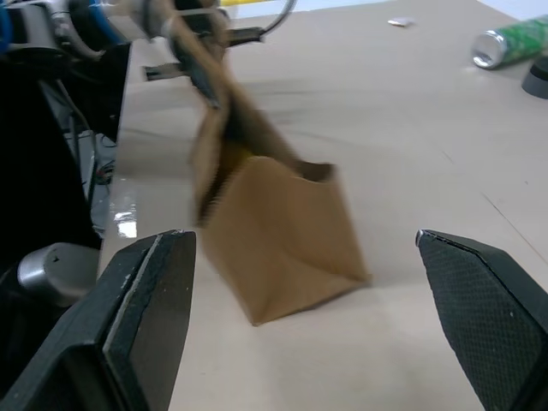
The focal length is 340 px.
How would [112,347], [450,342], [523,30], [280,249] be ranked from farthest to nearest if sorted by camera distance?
1. [523,30]
2. [280,249]
3. [450,342]
4. [112,347]

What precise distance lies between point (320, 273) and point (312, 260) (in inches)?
0.59

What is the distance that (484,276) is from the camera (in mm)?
71

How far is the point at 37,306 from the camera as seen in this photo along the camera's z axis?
0.38 metres

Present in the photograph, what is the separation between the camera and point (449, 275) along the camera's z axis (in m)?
0.09

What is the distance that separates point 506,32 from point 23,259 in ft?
2.44

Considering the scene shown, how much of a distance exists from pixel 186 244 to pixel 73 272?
0.43 metres

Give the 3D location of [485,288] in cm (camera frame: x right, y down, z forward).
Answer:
(4.5, 1.7, 7.0)

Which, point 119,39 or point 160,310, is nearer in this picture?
point 160,310

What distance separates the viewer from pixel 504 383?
0.07 metres

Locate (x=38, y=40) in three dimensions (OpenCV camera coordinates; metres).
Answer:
(-0.238, -0.170, 0.342)

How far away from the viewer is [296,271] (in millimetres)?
232

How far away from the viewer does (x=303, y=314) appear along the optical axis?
9.75 inches

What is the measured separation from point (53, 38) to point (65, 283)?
0.28m

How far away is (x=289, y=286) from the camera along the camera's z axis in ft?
0.77

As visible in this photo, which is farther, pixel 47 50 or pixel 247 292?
pixel 47 50

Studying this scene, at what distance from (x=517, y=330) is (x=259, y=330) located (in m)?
0.20

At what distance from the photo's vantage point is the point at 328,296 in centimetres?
24.7

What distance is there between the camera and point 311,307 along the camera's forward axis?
251mm

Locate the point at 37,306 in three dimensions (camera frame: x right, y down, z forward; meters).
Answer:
(-0.267, 0.115, 0.384)

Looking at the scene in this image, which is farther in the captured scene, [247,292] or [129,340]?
[247,292]

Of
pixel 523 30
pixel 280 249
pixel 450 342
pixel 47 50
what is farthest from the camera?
pixel 523 30
